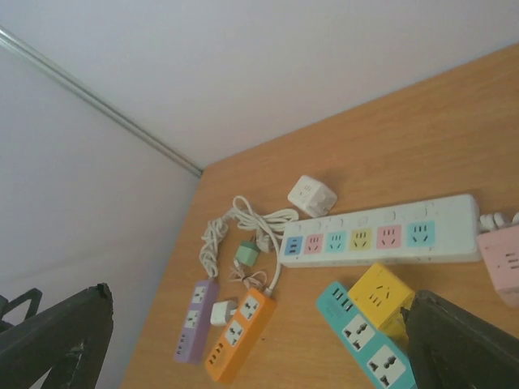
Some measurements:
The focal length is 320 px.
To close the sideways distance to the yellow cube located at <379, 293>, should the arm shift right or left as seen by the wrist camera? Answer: right
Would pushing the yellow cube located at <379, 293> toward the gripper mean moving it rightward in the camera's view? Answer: no
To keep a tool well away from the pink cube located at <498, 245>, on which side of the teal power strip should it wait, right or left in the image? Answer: left
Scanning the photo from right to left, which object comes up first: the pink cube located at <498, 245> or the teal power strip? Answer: the pink cube
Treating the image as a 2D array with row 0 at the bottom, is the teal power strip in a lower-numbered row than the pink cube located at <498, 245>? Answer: yes
